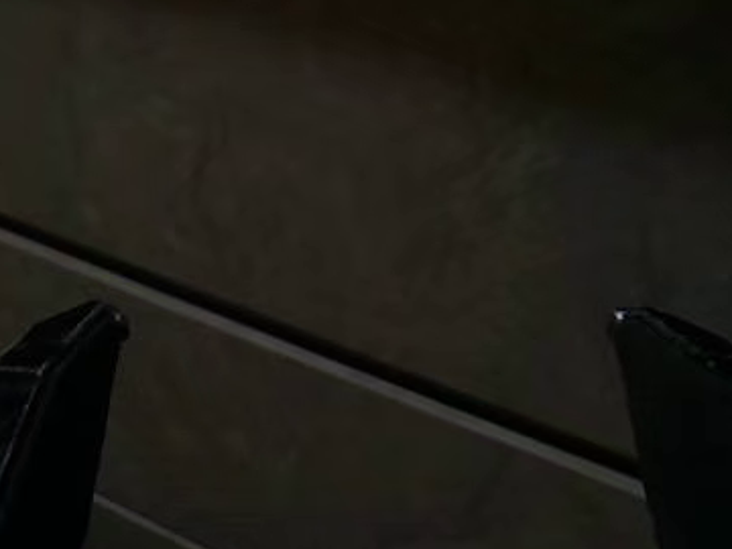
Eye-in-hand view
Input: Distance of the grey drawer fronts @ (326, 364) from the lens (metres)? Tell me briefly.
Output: In camera coordinates, the grey drawer fronts @ (326, 364) has a depth of 0.343 m.
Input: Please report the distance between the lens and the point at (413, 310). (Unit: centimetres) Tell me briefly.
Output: In camera coordinates, the point at (413, 310) has a depth of 30.0 cm.
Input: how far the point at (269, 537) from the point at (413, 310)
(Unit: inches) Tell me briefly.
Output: From the point at (269, 537) to the point at (413, 310) it is 9.1 in.
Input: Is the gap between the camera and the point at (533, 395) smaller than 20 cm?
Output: no
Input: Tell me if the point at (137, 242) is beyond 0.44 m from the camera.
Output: no
